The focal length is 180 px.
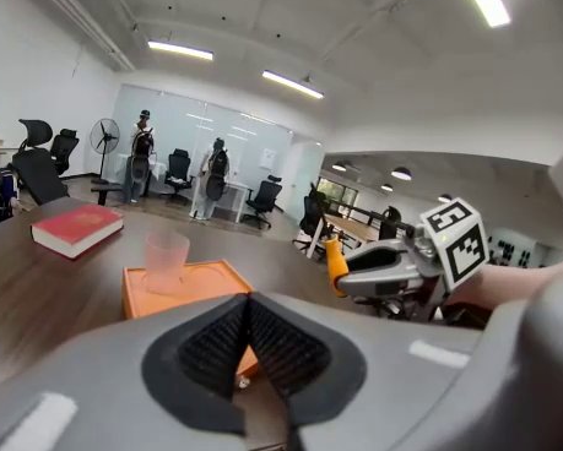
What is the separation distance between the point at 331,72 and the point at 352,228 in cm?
324.2

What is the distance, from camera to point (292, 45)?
2.70 meters

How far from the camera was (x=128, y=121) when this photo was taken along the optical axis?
2.79 m

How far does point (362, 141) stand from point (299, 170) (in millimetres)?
1925

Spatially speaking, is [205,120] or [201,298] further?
[205,120]

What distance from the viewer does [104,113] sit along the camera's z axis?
242.6 centimetres

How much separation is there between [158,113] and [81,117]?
5.424 ft

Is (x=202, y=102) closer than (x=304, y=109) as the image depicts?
Yes

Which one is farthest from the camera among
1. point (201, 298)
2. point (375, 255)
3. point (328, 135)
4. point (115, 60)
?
point (328, 135)

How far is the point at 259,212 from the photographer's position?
12.742 feet

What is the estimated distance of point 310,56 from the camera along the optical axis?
113.92 inches

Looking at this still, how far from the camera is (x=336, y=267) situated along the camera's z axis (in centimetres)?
24.0

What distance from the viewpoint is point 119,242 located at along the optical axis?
0.44 m

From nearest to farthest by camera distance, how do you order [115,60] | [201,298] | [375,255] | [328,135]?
[375,255], [201,298], [115,60], [328,135]

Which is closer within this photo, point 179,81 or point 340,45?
point 340,45

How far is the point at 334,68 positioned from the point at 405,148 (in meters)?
2.21

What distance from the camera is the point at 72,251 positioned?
0.896 feet

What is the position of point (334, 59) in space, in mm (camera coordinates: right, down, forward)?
(1248, -3283, 2943)

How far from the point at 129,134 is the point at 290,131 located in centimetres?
386.2

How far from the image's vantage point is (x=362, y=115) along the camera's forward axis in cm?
376.2

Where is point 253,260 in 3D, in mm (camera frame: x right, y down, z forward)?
(-105, 136, 705)

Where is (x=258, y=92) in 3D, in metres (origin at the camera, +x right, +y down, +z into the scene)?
(-0.431, -3.140, 3.716)

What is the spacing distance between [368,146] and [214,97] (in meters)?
3.55
